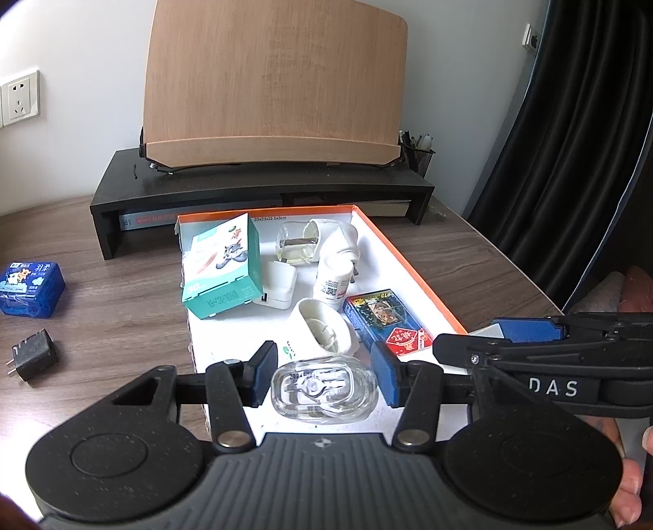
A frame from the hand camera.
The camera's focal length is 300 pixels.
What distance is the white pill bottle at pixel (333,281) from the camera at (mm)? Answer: 273mm
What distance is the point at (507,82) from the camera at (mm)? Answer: 608mm
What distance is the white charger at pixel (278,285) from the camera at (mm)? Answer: 284mm
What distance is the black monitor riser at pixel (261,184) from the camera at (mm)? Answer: 342mm
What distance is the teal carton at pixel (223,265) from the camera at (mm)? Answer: 260mm
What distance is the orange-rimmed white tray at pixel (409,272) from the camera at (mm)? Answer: 313mm
